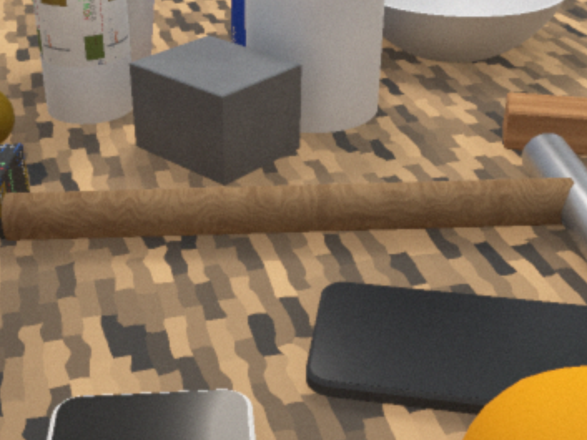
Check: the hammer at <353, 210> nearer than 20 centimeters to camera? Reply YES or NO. NO
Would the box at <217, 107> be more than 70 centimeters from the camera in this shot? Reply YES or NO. NO
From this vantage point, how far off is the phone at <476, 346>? roughly 38 centimeters
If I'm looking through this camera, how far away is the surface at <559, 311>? roughly 40 centimeters
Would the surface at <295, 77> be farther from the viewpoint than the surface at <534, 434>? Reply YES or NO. YES
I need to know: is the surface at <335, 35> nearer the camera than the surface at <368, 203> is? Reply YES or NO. NO
